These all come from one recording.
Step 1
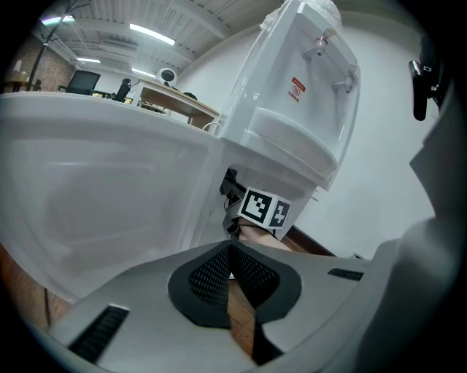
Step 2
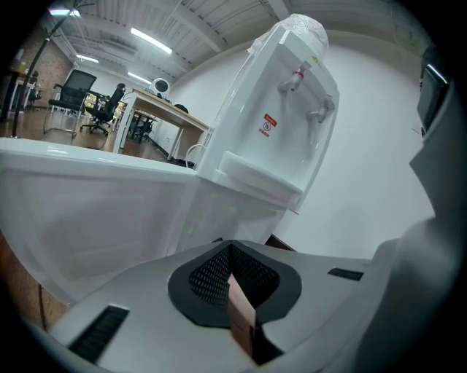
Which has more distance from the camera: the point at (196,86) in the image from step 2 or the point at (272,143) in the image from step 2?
point at (196,86) in the image from step 2
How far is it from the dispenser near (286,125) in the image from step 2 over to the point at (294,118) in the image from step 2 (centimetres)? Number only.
3.4
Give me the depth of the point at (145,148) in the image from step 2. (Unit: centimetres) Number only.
198.6
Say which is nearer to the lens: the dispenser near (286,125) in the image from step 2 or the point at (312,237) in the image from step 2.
dispenser near (286,125) in the image from step 2
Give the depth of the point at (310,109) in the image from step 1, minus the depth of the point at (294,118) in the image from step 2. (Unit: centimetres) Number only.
-5.4
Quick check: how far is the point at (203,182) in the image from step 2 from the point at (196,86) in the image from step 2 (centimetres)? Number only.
279.9
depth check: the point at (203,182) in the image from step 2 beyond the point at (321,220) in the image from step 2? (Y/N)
N.
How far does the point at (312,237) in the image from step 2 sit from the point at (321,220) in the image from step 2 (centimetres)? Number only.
14.4
